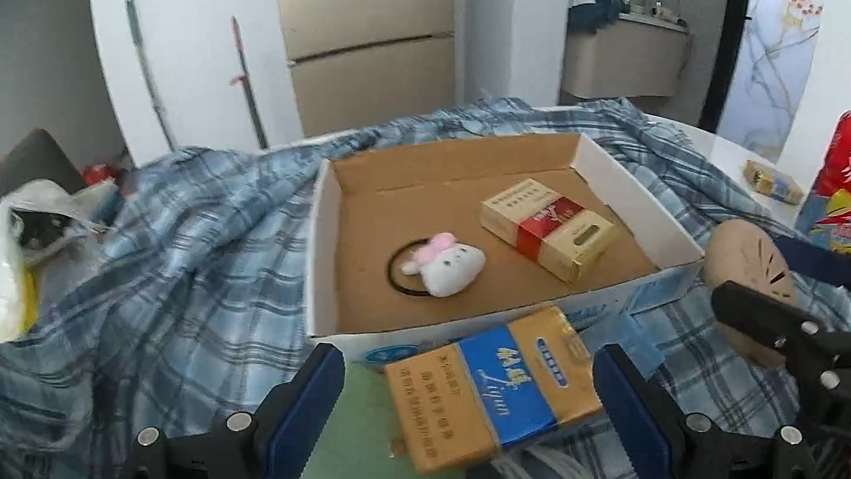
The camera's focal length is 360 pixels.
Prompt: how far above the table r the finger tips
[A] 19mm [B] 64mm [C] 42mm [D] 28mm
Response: [B]

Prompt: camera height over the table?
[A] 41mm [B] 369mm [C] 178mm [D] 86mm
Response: [C]

